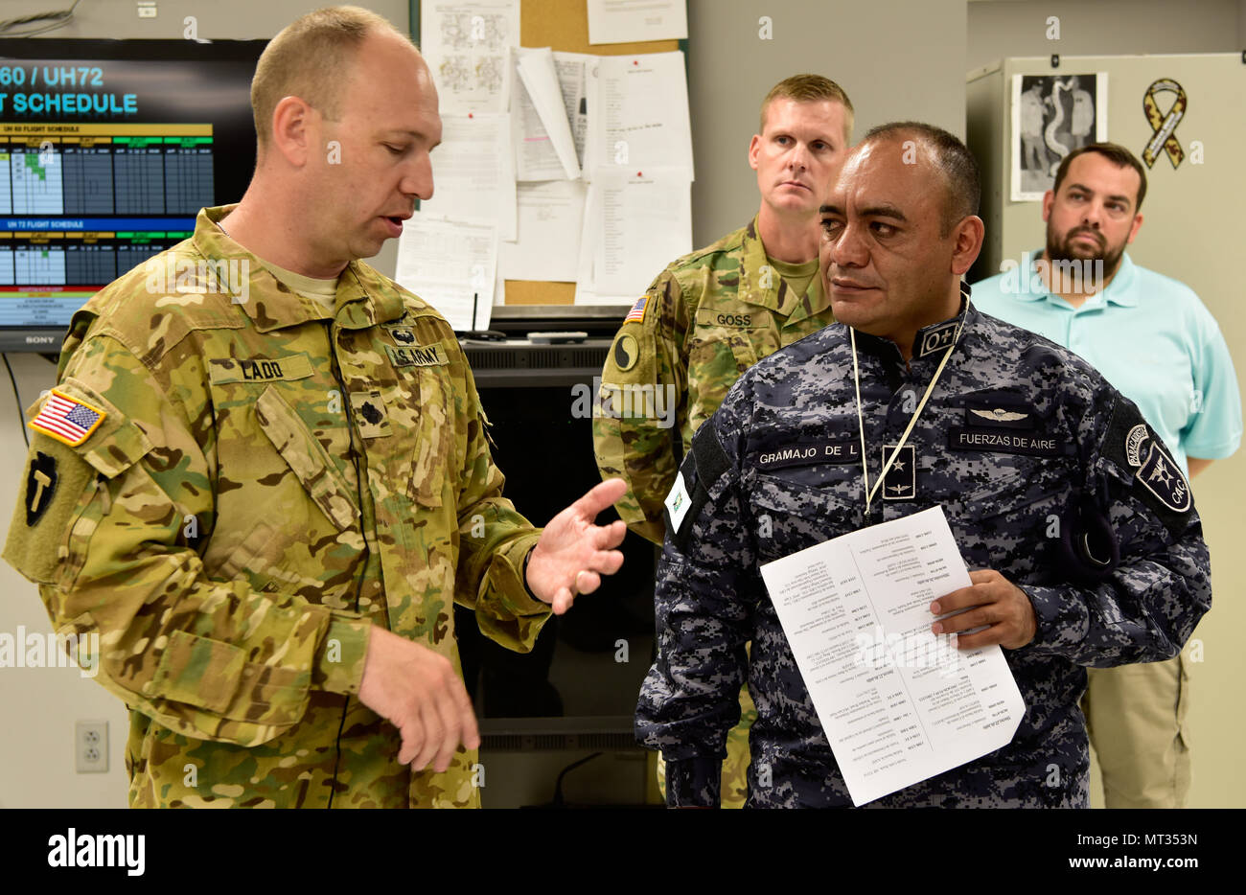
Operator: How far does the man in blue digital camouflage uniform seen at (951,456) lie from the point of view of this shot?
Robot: about 1.77 m
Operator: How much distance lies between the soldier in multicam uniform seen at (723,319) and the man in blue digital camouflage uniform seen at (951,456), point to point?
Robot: about 0.75 m
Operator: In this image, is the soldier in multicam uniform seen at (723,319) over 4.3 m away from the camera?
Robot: no
